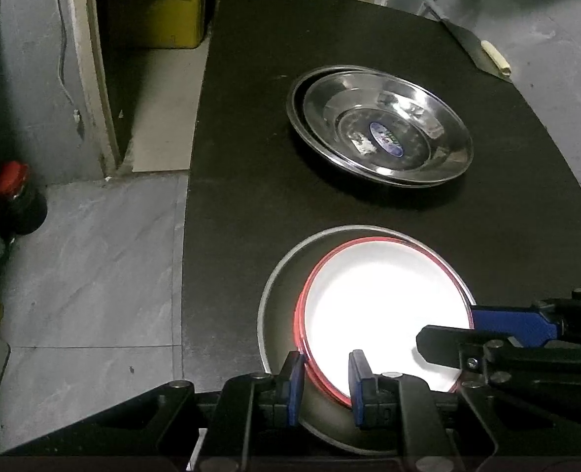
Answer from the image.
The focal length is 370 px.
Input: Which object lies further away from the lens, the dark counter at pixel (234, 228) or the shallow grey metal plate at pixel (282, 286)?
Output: dark counter
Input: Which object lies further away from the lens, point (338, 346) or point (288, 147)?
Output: point (288, 147)
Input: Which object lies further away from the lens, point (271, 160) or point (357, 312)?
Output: point (271, 160)
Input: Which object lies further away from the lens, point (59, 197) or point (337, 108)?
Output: point (59, 197)
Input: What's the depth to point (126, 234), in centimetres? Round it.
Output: 108
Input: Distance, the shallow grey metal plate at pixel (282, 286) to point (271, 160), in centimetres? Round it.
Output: 15
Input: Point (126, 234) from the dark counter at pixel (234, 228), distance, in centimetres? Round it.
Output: 95
